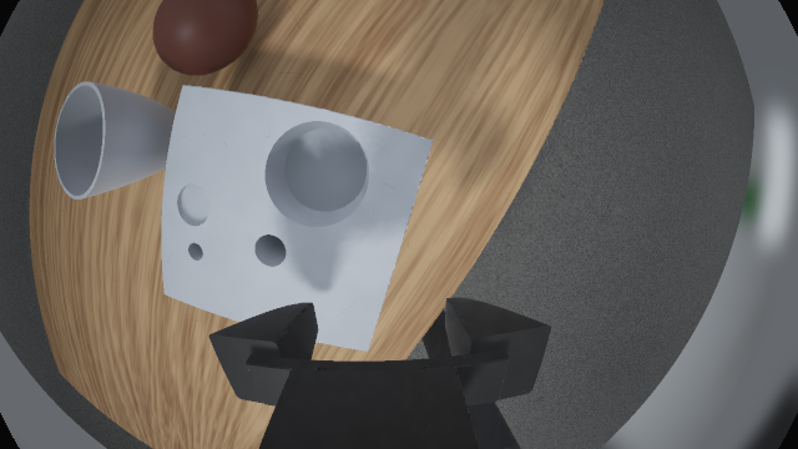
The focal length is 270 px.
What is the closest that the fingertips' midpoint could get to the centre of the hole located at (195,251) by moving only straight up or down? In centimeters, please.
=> 11.2 cm
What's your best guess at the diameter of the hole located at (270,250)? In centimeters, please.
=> 1.9 cm
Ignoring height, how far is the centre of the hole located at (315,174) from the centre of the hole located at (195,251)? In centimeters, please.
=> 8.8 cm
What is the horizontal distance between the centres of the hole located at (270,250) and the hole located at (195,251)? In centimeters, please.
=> 5.0 cm
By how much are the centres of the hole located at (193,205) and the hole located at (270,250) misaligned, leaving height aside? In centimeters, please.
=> 5.4 cm
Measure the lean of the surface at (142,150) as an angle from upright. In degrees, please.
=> 4 deg
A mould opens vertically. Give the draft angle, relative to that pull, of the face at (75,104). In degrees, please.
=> 1 deg
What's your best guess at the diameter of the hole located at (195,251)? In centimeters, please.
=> 1.1 cm
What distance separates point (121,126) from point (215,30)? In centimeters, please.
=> 7.1 cm
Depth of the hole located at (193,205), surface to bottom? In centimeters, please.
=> 0.4 cm
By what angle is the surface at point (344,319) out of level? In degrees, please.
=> 0 deg
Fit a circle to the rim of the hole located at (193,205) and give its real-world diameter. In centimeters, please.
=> 2.4 cm
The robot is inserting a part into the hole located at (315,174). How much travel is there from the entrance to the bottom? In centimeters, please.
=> 4.0 cm
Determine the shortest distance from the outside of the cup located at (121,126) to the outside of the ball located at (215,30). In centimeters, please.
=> 2.4 cm
